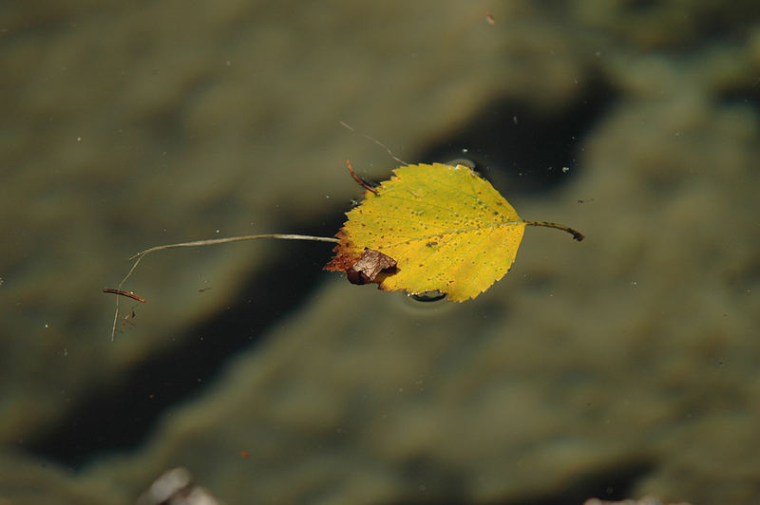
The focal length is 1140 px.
Width-wise, the thin twig at pixel (204, 243) comes in at 0.001 m.
The real width of the leaf stem is roughly 0.001 m.
The distance of the leaf stem at pixel (559, 227) from the thin twig at pixel (204, 243) is about 0.072 m.
